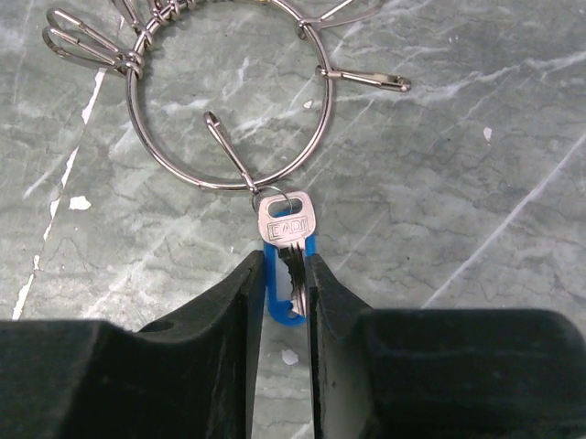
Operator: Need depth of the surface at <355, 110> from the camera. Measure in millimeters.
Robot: Depth: 153 millimeters.
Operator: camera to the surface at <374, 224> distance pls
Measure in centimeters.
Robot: That's 15.6 centimeters.
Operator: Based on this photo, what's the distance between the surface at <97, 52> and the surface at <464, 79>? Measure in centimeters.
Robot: Looks like 15.5 centimeters.
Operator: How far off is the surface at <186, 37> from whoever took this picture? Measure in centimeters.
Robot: Roughly 14.8 centimeters from the viewpoint.
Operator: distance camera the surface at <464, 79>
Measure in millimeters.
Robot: 154 millimeters from the camera.
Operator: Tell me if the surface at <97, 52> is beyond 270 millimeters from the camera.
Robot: no
